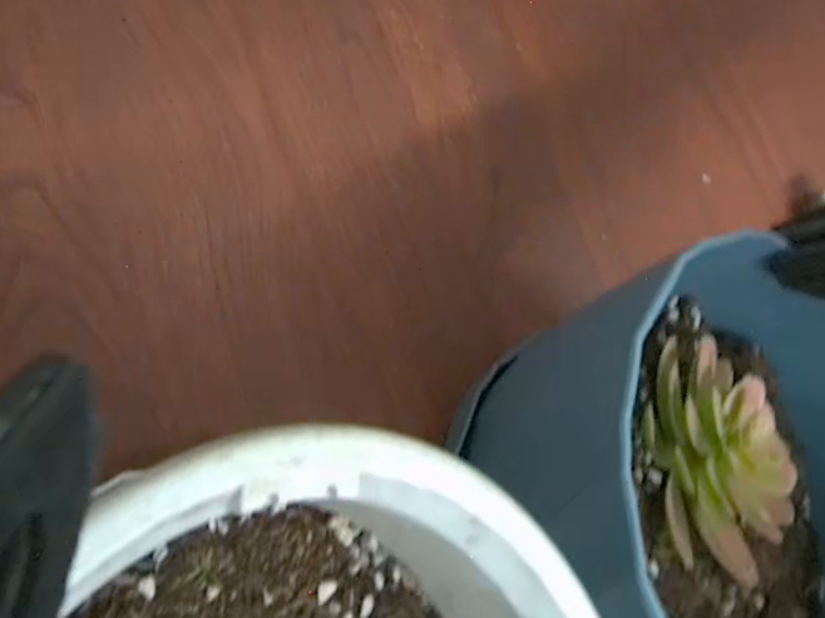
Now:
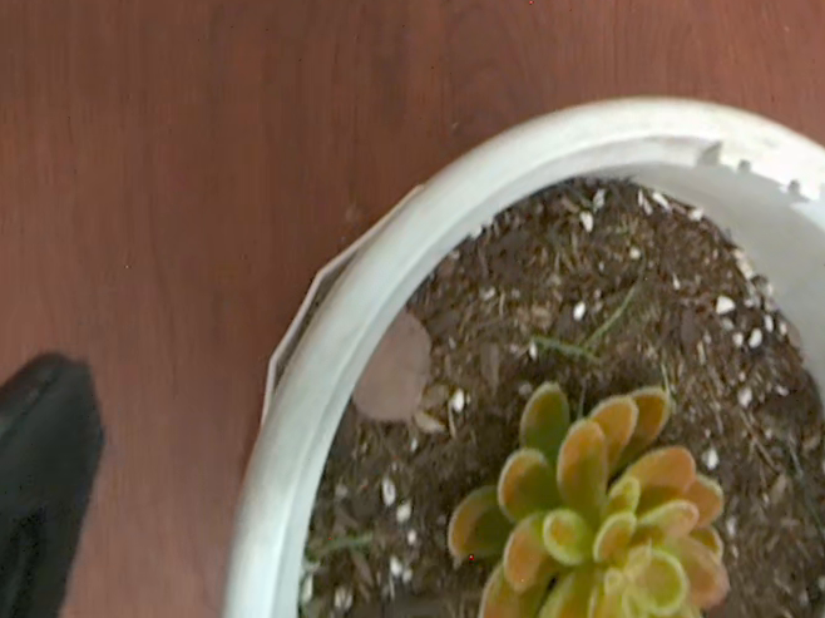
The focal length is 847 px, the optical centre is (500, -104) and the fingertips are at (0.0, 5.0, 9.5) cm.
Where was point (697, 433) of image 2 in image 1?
out of view
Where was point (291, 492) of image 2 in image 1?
out of view
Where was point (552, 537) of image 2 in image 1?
out of view
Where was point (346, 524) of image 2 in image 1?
out of view
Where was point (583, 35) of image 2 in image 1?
[176, 282]
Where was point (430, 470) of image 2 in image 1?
out of view
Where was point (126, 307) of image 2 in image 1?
out of view
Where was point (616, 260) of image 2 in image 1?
[190, 613]
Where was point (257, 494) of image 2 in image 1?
out of view
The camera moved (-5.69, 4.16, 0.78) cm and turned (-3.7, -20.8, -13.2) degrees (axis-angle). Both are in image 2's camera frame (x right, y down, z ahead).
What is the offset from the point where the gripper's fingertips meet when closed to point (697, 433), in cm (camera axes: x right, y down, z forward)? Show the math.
Match in image 1: out of view, so can't triangulate
Depth ≈ 20.6 cm
Right of the camera ≈ 4.8 cm
Down from the camera ≈ 12.2 cm
Offset = (right, down, depth) − fingertips = (4.8, 12.2, 20.6) − (0.0, 5.0, 9.5) = (4.8, 7.2, 11.1) cm
Between the fingers? no
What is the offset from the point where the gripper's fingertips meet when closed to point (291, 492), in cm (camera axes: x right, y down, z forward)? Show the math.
Match in image 1: out of view, so can't triangulate
Depth ≈ 14.6 cm
Right of the camera ≈ -3.6 cm
Down from the camera ≈ 9.6 cm
Offset = (right, down, depth) − fingertips = (-3.6, 9.6, 14.6) − (0.0, 5.0, 9.5) = (-3.6, 4.6, 5.1) cm
Between the fingers? no
